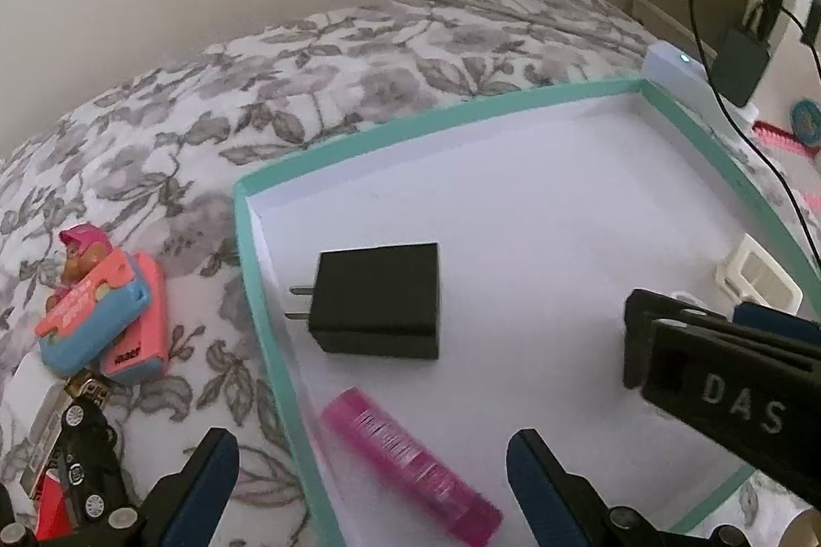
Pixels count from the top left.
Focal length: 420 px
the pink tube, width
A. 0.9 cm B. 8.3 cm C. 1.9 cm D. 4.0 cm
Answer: C.
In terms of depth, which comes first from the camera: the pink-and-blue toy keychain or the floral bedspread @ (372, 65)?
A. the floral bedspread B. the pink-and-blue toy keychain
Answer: B.
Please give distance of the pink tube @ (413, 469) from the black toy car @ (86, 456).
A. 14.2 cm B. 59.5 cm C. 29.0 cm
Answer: A.
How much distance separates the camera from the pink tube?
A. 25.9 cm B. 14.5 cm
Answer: B.
